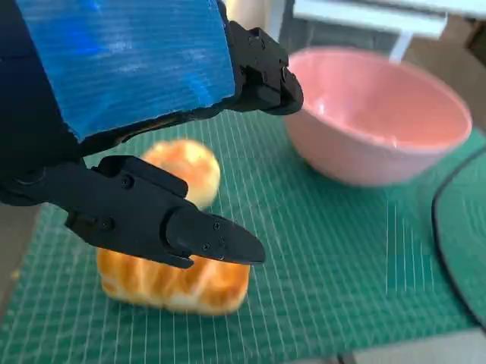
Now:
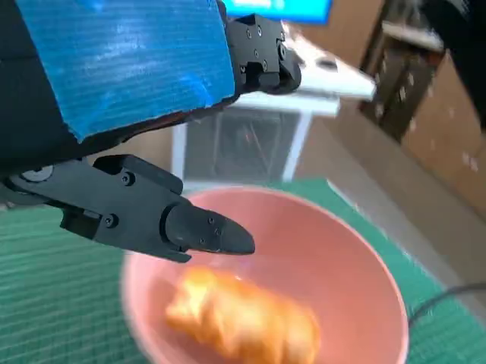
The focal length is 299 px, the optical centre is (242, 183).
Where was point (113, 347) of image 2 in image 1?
[256, 144]
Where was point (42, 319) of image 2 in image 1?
[210, 123]
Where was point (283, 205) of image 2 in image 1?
[387, 65]
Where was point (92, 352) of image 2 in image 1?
[243, 143]
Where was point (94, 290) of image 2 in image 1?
[239, 115]
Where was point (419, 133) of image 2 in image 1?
out of view
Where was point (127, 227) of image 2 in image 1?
on the gripper
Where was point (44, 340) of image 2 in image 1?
[214, 132]
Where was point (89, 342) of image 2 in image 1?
[241, 139]
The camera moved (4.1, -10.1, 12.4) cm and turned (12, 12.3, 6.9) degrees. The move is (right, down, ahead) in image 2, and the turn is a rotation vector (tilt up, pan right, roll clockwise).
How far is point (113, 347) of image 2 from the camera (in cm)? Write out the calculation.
Same point in image 1: (256, 144)
Lens distortion: small
Without the rotation = (256, 144) rotated by (-12, -12.3, -6.9) degrees = (190, 209)
Disparity in y = 209 - 347 = -138 px
Pixels from centre = 209 - 183 = 26 px
Depth = (focal length * move down - pixels from centre * move ahead) / disparity = (299 * (-10.1) - 26 * 12.4) / (-138) = (-3019.9 - 322.4) / (-138) = -3342.3 / (-138) = 24.2 cm
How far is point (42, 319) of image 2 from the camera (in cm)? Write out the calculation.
Same point in image 1: (210, 123)
Lens distortion: small
Without the rotation = (210, 123) rotated by (-12, -12.3, -6.9) degrees = (140, 193)
Disparity in y = 193 - 319 = -126 px
Pixels from centre = 193 - 183 = 10 px
Depth = (focal length * move down - pixels from centre * move ahead) / disparity = (299 * (-10.1) - 10 * 12.4) / (-126) = (-3019.9 - 124) / (-126) = -3143.9 / (-126) = 25.0 cm
